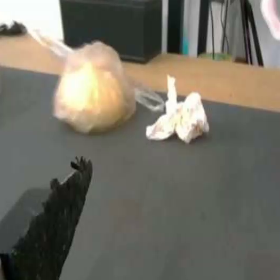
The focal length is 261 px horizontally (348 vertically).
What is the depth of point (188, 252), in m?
0.187
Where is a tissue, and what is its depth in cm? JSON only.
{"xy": [178, 118], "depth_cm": 30.2}
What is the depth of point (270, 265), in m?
0.183
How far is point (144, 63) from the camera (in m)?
0.569
